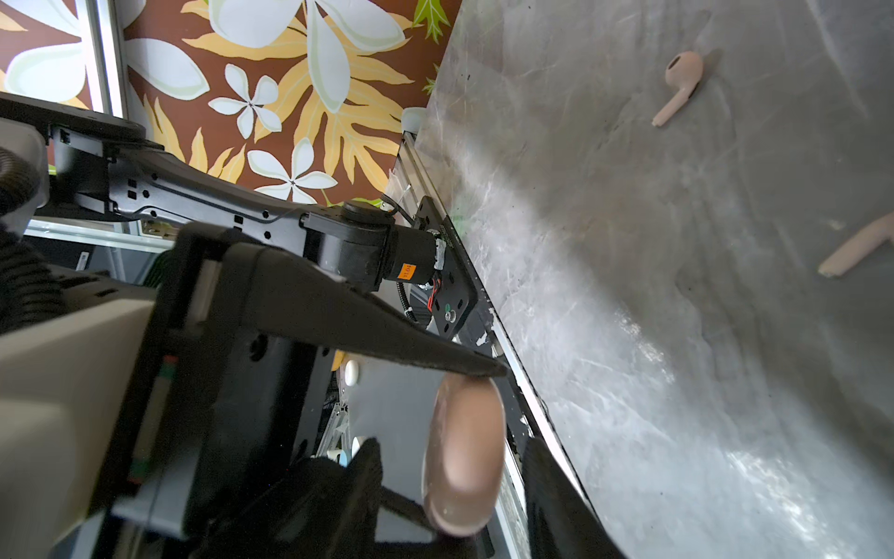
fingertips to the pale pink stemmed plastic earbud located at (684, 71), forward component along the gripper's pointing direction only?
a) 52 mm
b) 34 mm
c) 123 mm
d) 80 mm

c) 123 mm

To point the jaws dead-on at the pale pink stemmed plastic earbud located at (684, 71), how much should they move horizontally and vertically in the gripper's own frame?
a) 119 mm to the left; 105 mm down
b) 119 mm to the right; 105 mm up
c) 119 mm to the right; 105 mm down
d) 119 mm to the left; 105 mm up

b) 119 mm to the right; 105 mm up

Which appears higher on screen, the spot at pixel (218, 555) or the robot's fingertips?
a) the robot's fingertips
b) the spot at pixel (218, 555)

a) the robot's fingertips

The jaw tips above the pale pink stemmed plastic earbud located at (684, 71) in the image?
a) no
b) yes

a) no

